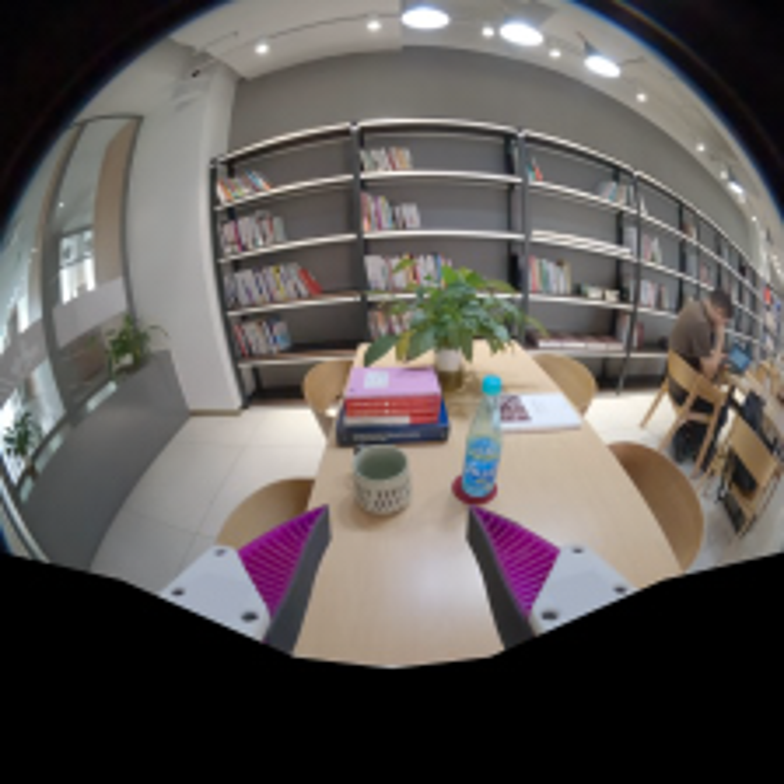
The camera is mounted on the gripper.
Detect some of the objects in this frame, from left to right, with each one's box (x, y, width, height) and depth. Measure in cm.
1. wooden chair: [217, 480, 98, 70], 60.9 cm
2. wooden chair: [301, 360, 53, 78], 111.7 cm
3. book: [336, 402, 116, 42], 68.0 cm
4. book: [343, 368, 98, 34], 71.5 cm
5. ceramic mug: [354, 444, 56, 70], 56.9 cm
6. green potted plant: [364, 266, 182, 122], 76.1 cm
7. blue plastic bottle: [462, 374, 38, 123], 49.7 cm
8. book: [500, 392, 81, 38], 74.5 cm
9. wooden chair: [536, 354, 62, 59], 103.1 cm

